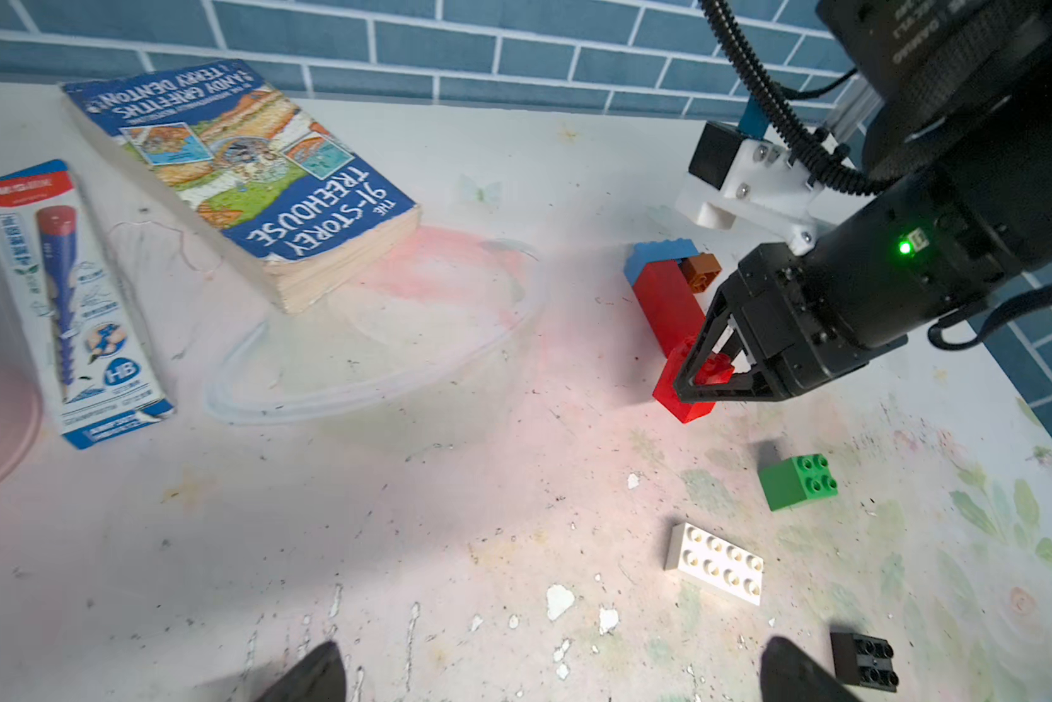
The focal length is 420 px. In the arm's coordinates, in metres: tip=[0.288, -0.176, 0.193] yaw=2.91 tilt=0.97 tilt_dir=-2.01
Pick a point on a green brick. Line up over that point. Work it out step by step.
Green brick: at (795, 481)
Where the gripper would land: (464, 638)
Error right in the picture ≈ 0.233 m
Error up in the picture ≈ 0.098 m
Picture right, in the arm's axes = (cos(yaw), sin(yaw)) = (cos(2.91), sin(2.91)) = (-0.973, 0.230)
Picture up, in the arm's axes = (-sin(yaw), cos(yaw)) = (-0.230, -0.973)
Move = error right × picture right + error up × picture up = 0.233 × (-0.973, 0.230) + 0.098 × (-0.230, -0.973) = (-0.249, -0.042) m
New position = tip + move = (0.288, -0.176) + (-0.249, -0.042) = (0.039, -0.218) m
Length of the move = √((-0.249)² + (-0.042)²) = 0.253 m
Lined up already (within 0.02 m)? 0.253 ≥ 0.02, so no
